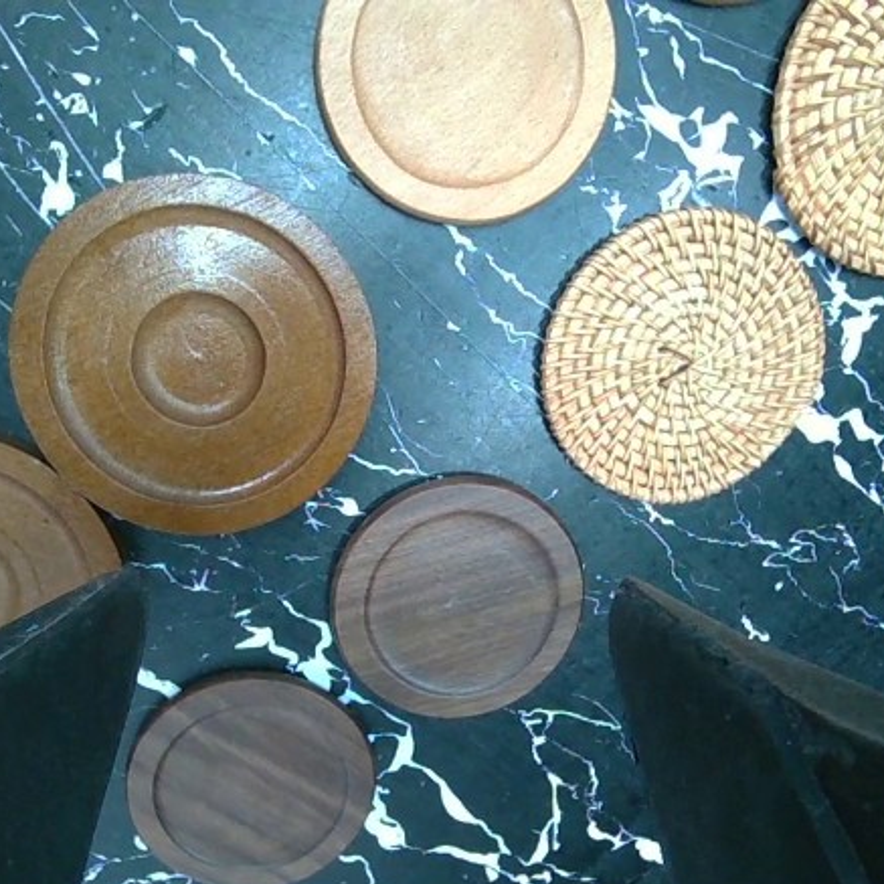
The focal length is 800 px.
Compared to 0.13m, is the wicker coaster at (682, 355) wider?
no
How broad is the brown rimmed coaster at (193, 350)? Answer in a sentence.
I'd put it at 0.108m.
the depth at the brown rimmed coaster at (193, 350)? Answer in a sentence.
It's roughly 0.244m from the lens.
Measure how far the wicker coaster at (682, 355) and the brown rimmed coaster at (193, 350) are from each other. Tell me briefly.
Estimated: 0.159m.
